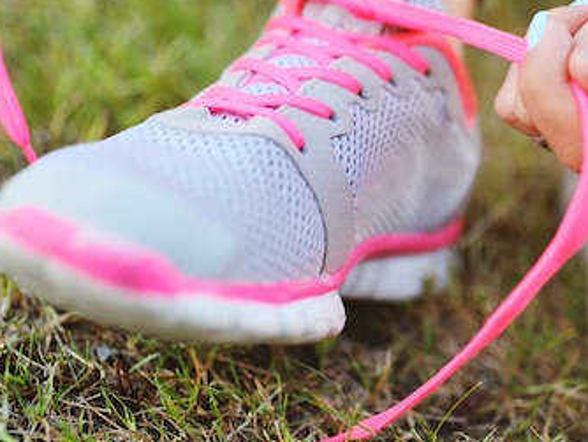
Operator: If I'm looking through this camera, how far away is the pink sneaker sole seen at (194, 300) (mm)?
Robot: 620 mm
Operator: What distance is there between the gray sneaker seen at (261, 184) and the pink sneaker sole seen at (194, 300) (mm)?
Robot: 78 mm
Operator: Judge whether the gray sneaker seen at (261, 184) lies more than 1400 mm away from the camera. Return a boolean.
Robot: False
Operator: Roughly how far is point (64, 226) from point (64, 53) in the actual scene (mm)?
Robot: 381 mm
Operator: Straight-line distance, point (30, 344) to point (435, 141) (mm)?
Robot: 228 mm
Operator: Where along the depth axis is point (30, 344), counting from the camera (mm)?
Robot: 728 mm
